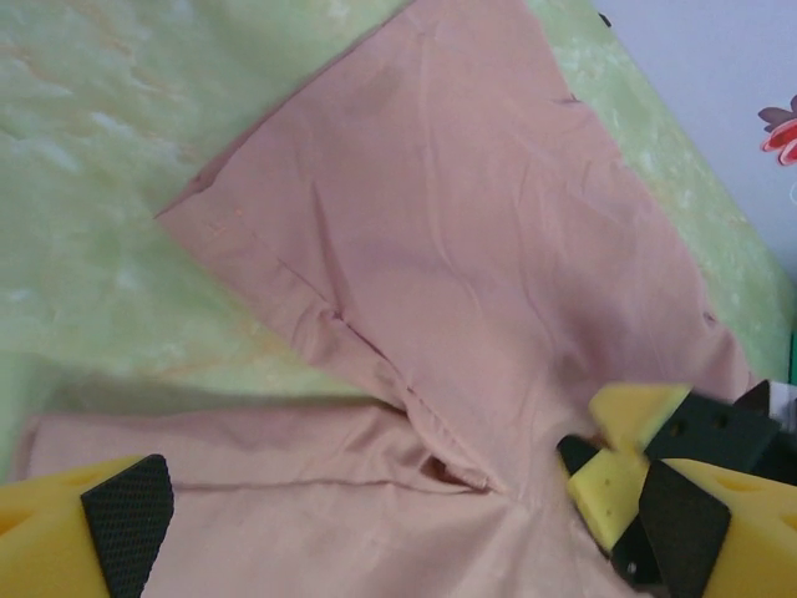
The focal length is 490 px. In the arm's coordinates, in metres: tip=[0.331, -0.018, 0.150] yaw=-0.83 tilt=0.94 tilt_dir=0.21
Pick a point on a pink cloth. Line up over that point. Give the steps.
Pink cloth: pixel (432, 218)
Where the gripper would land: (220, 435)
Offset right in the picture ≈ 0.108 m
Offset up in the picture ≈ 0.124 m
Picture right, in the arm's axes = (cos(yaw), sin(yaw)) = (cos(-0.83), sin(-0.83)) = (0.675, -0.738)
Picture up, in the arm's axes = (-sin(yaw), cos(yaw)) = (0.738, 0.675)
Move = offset right * picture right + offset up * picture up = 0.108 * (0.675, -0.738) + 0.124 * (0.738, 0.675) = (0.164, 0.004) m
New position = tip + move = (0.331, -0.018) + (0.164, 0.004) = (0.495, -0.014) m
Length of the move = sqrt(0.164^2 + 0.004^2) = 0.164 m
Already lined up (within 0.02 m)? 0.164 >= 0.02, so no
